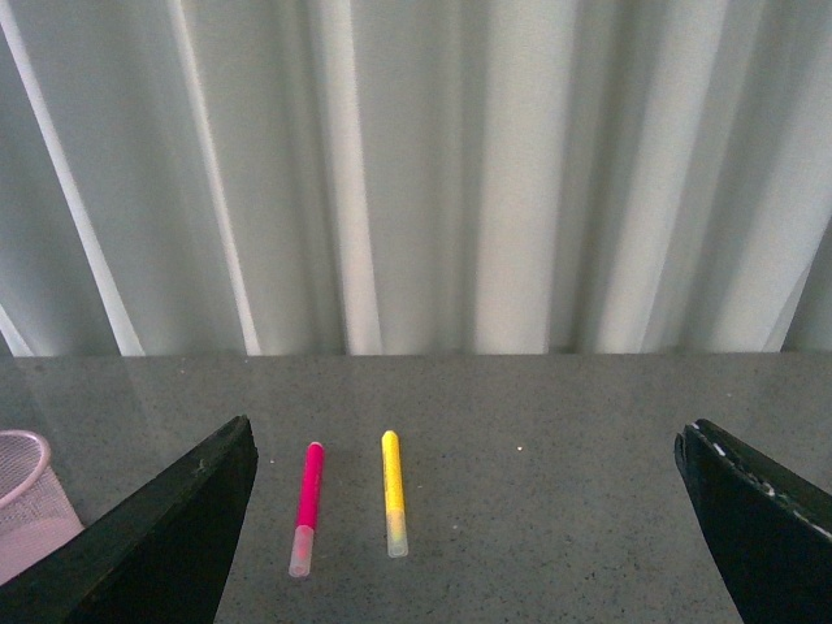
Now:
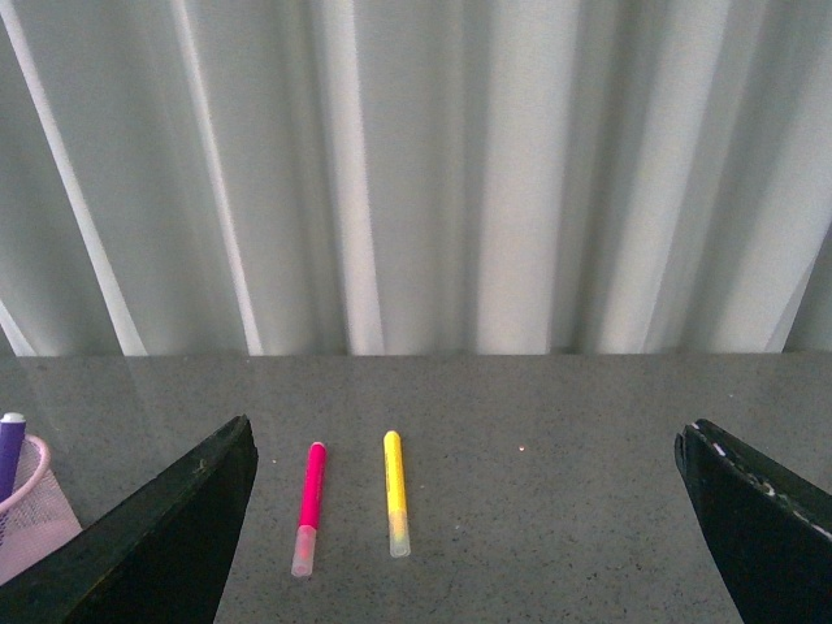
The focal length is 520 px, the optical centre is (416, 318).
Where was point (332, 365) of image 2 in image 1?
[330, 365]
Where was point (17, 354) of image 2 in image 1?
[15, 354]
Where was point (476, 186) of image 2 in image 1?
[474, 186]
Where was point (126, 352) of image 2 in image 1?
[124, 353]
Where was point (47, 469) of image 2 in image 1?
[47, 466]
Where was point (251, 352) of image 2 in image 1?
[249, 352]
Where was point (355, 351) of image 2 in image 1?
[353, 351]
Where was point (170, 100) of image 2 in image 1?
[168, 100]
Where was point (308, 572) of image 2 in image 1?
[306, 573]
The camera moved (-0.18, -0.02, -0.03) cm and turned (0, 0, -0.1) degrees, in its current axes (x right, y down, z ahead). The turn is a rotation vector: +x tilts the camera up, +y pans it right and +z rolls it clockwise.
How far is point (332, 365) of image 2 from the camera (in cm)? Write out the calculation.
In image 1: (330, 365)
Lens distortion: small
Without the rotation = (330, 365) rotated by (0, 0, 0.1) degrees = (330, 365)
Shift in x = 330 - 332 = -2 px, too small to triangulate
Estimated depth ≈ 63.6 cm
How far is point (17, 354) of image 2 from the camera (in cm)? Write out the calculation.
In image 1: (15, 354)
Lens distortion: small
Without the rotation = (15, 354) rotated by (0, 0, 0.1) degrees = (15, 353)
Shift in x = 15 - 17 = -2 px, too small to triangulate
Estimated depth ≈ 67.3 cm
